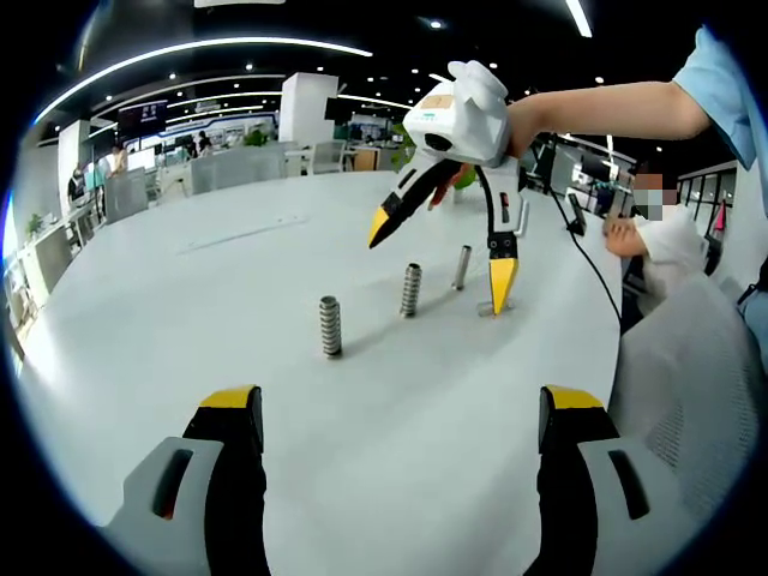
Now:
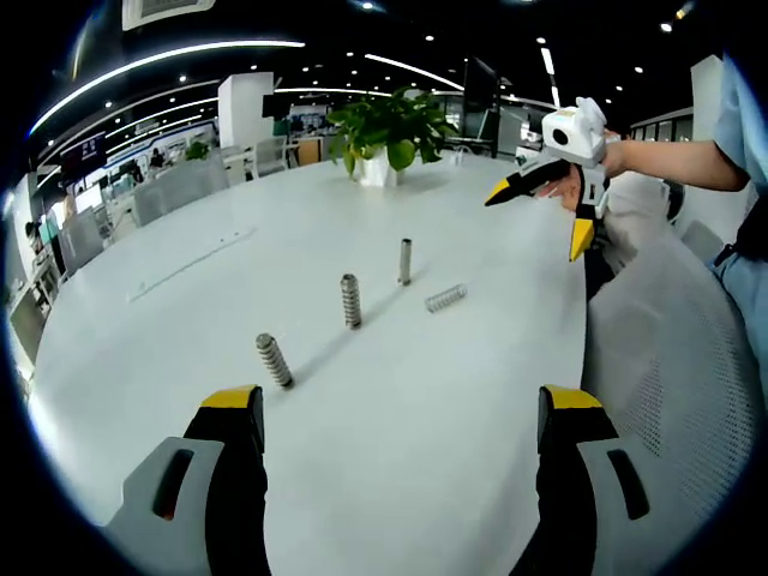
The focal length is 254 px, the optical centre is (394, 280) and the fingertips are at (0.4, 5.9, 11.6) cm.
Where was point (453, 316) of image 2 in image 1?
[499, 325]
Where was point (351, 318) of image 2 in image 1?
[407, 307]
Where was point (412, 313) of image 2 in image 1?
[462, 315]
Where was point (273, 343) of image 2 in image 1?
[336, 307]
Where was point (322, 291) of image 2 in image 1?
[370, 282]
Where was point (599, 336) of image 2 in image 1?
[628, 367]
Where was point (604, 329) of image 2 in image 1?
[634, 360]
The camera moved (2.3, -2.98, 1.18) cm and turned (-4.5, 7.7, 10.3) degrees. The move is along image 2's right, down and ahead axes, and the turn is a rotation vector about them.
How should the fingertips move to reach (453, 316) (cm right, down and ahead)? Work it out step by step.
Match in image 1: (499, 325)
Lens distortion: small
Corrected for the turn = (499, 325) rotated by (4.5, -7.7, -10.3) degrees = (465, 288)
Parallax in y = 288 - 316 = -28 px
Pixels from centre = 288 - 280 = 8 px
Depth = (focal length · move down - pixels from centre · move ahead) / parallax = (254 · (-2.98) - 8 · 1.18) / (-28) = (-756.92 - 9.44) / (-28) = -766.36 / (-28) = 27.4 cm
Right of the camera = (x - centre x) · depth / focal length = (453 - 394) · 27.4 / 254 = 6.4 cm
Down from the camera = (y - centre y) · depth / focal length = (316 - 280) · 27.4 / 254 = 3.9 cm
From the fingertips = (right, down, depth) - fingertips = (6.4, 3.9, 27.4) - (0.4, 5.9, 11.6) = (6.0, -2.0, 15.8) cm
Would the fingertips close on that exact spot? no
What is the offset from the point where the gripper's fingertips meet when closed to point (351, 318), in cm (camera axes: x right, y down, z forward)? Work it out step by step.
Match in image 1: (407, 307)
Lens distortion: small
Corrected for the turn = (407, 307) rotated by (4.5, -7.7, -10.3) degrees = (376, 287)
Parallax in y = 287 - 318 = -31 px
Pixels from centre = 287 - 280 = 7 px
Depth = (focal length · move down - pixels from centre · move ahead) / parallax = (254 · (-2.98) - 7 · 1.18) / (-31) = (-756.92 - 8.26) / (-31) = -765.18 / (-31) = 24.7 cm
Right of the camera = (x - centre x) · depth / focal length = (351 - 394) · 24.7 / 254 = -4.2 cm
Down from the camera = (y - centre y) · depth / focal length = (318 - 280) · 24.7 / 254 = 3.7 cm
From the fingertips = (right, down, depth) - fingertips = (-4.2, 3.7, 24.7) - (0.4, 5.9, 11.6) = (-4.6, -2.2, 13.1) cm
Would the fingertips close on that exact spot? no
